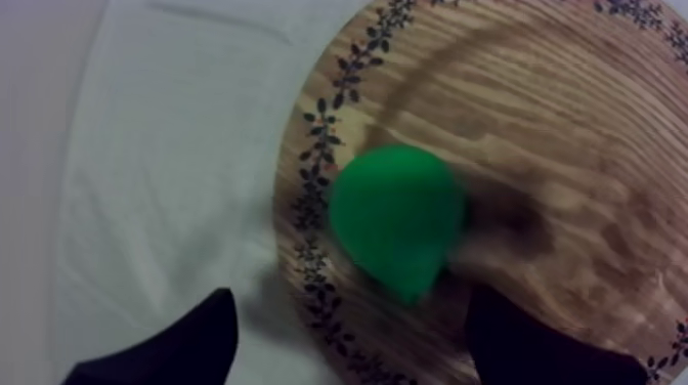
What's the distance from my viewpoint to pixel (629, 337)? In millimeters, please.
I'd estimate 201 millimeters.
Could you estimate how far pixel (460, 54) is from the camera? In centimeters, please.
Somewhere near 21.8 centimeters.
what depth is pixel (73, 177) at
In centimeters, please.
Depth: 32.0 centimeters.
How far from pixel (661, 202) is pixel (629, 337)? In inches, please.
They're about 3.6 inches apart.
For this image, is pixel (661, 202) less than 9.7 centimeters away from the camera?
no
